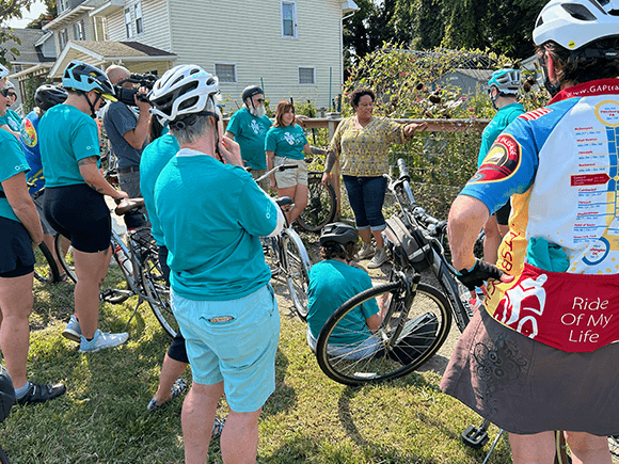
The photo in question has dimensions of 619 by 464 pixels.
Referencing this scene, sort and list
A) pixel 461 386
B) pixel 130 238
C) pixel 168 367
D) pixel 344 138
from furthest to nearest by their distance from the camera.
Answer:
pixel 344 138
pixel 130 238
pixel 168 367
pixel 461 386

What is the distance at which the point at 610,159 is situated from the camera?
1.34 meters

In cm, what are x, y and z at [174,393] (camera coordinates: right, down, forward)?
(-92, 110, 305)

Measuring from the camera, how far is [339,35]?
2261 cm

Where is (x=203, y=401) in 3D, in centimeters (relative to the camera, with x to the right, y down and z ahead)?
(-50, 80, 212)

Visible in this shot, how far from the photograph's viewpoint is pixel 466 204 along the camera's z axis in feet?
4.65

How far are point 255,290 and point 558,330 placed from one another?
1137mm

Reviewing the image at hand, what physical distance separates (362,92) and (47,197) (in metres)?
3.23

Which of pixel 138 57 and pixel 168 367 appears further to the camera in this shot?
pixel 138 57

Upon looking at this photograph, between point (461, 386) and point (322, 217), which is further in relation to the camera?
point (322, 217)

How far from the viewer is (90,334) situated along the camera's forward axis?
3.78 metres

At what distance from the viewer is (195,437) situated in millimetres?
2127

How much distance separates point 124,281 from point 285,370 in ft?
9.32

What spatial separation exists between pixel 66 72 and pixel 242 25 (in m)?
18.3

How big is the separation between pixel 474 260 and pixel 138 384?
108 inches

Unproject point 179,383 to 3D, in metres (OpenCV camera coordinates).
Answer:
(-0.90, 1.06, 3.13)

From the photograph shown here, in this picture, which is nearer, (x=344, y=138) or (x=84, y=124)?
(x=84, y=124)

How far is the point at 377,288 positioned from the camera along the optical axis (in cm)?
289

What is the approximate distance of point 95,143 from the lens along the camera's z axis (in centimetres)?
323

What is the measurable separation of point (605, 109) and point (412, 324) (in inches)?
84.6

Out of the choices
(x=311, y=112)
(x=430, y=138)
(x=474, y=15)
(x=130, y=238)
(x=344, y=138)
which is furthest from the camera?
(x=474, y=15)

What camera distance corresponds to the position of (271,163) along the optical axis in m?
5.87

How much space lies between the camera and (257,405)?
1.98 meters
